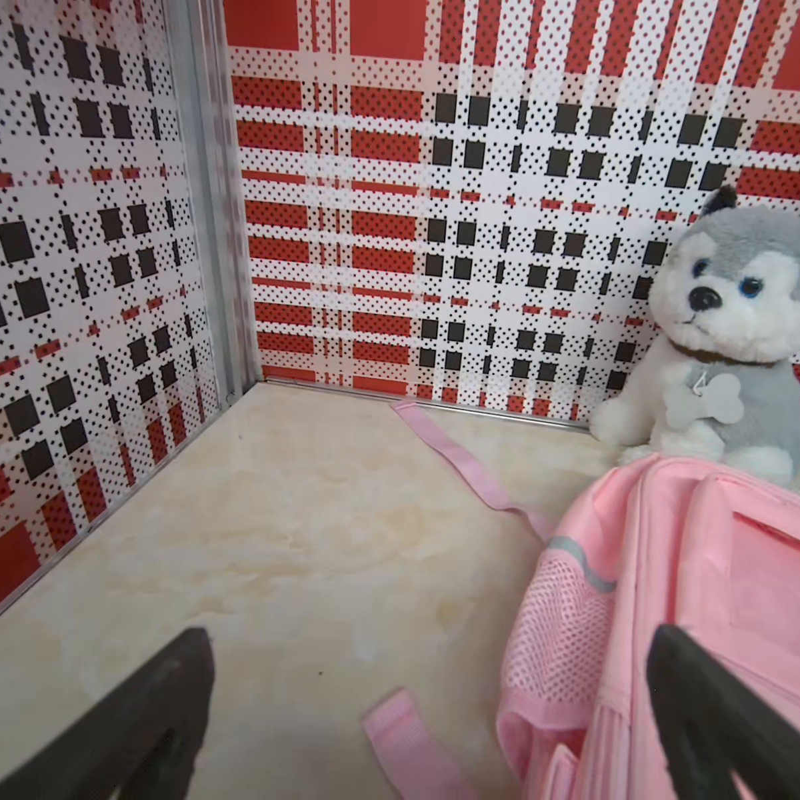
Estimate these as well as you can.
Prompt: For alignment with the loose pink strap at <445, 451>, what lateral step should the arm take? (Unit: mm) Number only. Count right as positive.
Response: 21

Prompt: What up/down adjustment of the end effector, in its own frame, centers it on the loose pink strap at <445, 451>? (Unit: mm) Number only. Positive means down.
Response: 152

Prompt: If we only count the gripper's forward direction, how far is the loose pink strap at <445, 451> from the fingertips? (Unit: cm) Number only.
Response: 30.1

